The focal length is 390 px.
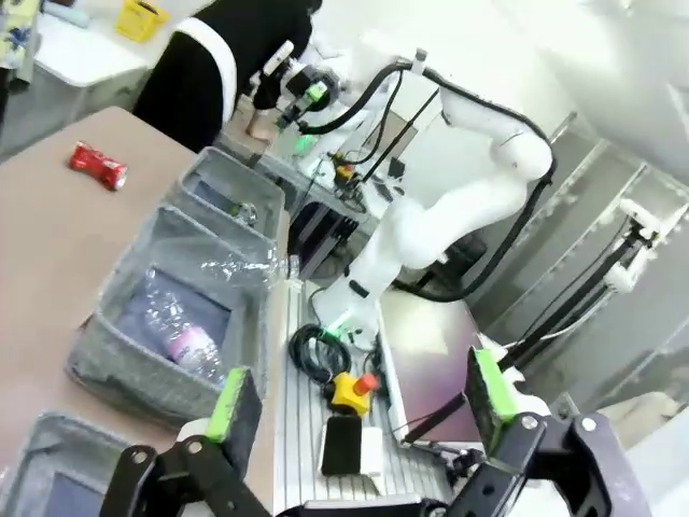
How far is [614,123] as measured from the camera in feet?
7.577

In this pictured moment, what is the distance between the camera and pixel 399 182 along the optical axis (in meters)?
2.899

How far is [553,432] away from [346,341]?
907mm

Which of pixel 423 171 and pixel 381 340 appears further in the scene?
pixel 423 171

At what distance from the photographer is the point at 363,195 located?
2087 millimetres

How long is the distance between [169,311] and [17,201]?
0.315 m

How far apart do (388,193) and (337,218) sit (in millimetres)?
426

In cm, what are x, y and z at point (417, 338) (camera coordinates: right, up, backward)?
(21.2, -21.8, -112.0)

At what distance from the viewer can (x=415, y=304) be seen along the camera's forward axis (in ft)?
4.115

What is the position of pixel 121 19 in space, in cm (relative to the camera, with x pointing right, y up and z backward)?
(-123.6, 134.9, -159.6)

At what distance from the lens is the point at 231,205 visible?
89.1 cm

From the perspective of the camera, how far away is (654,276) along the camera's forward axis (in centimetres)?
189.7

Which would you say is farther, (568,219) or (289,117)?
(568,219)

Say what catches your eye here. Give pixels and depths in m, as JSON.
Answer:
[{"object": "red can", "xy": [96, 165], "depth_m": 0.610}]

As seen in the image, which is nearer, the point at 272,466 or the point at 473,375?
the point at 473,375

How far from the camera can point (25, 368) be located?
0.317 metres

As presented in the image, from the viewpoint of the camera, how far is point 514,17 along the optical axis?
7.640 feet

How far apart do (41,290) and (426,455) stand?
34.76 inches
